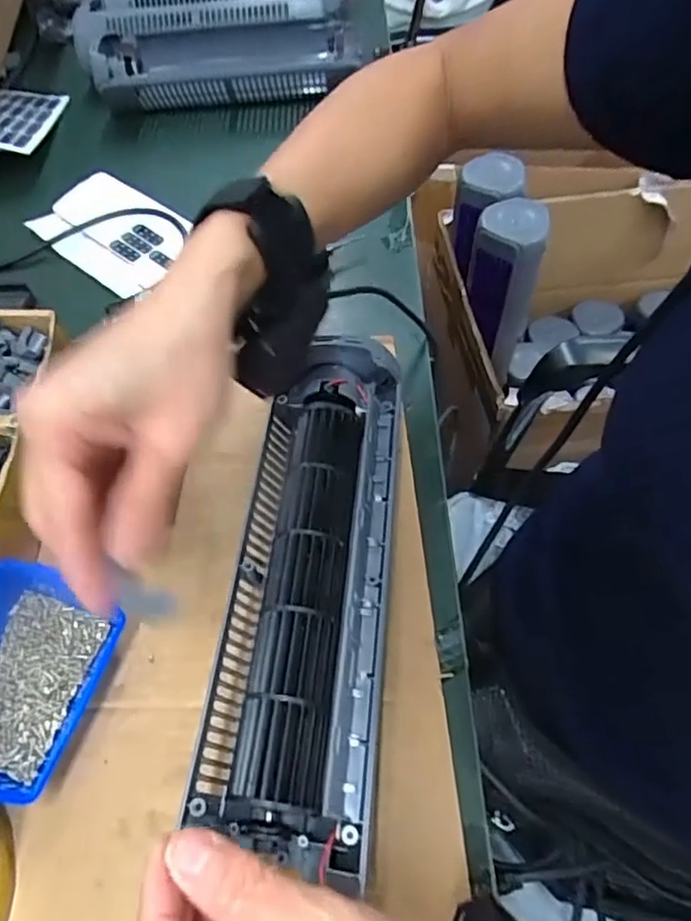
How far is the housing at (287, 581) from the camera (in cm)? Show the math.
Opposite edges: (337, 335), (277, 864)
Real size ~ 30.2 cm
Apparent size = sqrt((337 - 277)**2 + (864 - 335)**2) = 532 px
Focal length ~ 600 px
Depth = focal length * real size / apparent size = 600 * 30.2 / 532 = 34.1 cm
